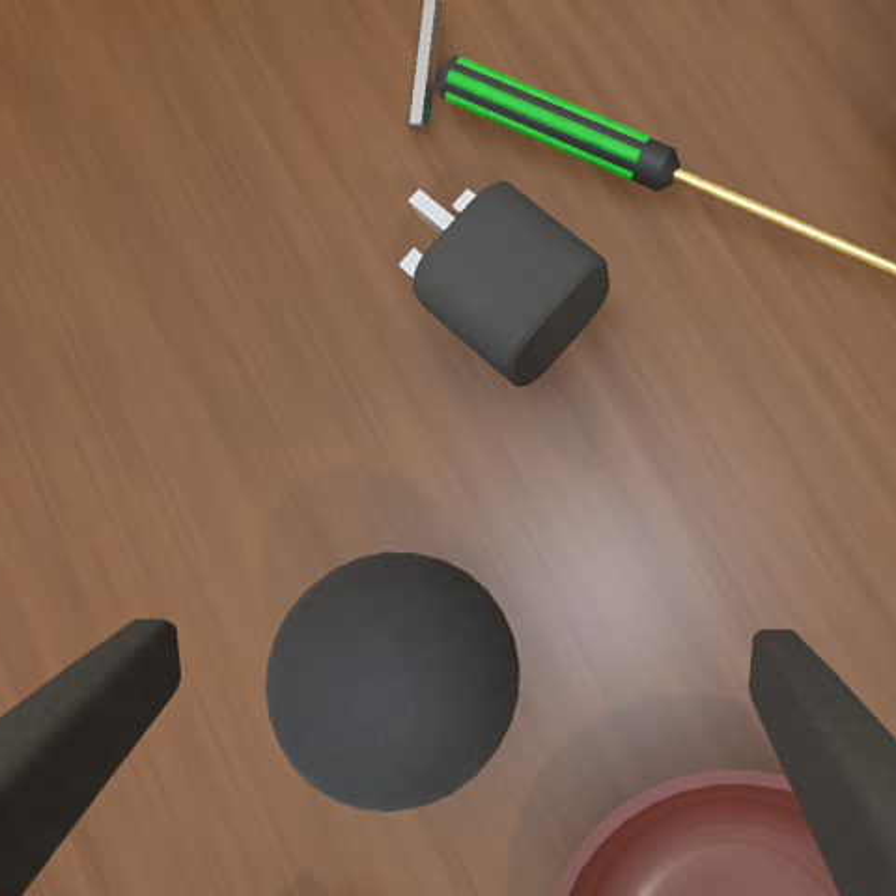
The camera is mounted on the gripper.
1. My fingers vs the driver bit seen at [424, 66]: how far apart, left to right? Round it.
Left: 0.02 m.
2. how much do we translate the arm in the plane perpendicular to the gripper's axis to target the ball seen at [392, 682]
Round it.
Left: 0.02 m, down: 0.02 m.
3. How far ahead of the fingertips, along the approach axis, is the plug seen at [506, 279]? Round it.
Approx. 0.08 m.
4. How do I reposition the tool tip sideways and up or down so it's aimed at the screwdriver seen at [633, 155]? Round it.
Right: 0.04 m, up: 0.09 m.
5. From the gripper's perspective, how far above or below its aim is the driver bit seen at [424, 66]? Round it.
Up: 0.11 m.
6. With a tolerance of 0.03 m, is the gripper pointed at the plug seen at [506, 279]?
No.
7. Forward gap along the gripper's pointing direction between gripper tips and the driver bit seen at [424, 66]? Round it.
Approx. 0.14 m.
